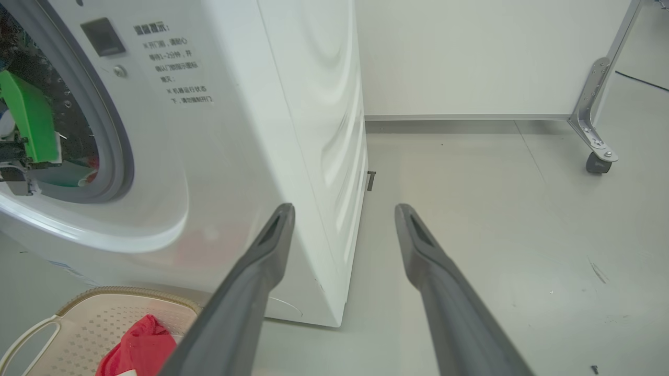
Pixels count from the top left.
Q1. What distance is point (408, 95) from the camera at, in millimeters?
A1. 751 mm.

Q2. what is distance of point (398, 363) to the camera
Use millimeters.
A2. 407 mm.

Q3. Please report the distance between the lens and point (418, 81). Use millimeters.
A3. 715 mm.

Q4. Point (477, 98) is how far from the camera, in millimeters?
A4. 714 mm.

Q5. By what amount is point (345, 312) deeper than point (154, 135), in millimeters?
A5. 266 mm.

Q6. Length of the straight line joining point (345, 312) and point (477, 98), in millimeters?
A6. 674 mm.

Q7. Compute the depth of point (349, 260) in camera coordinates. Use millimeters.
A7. 495 mm.

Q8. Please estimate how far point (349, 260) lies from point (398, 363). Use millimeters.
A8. 189 mm.

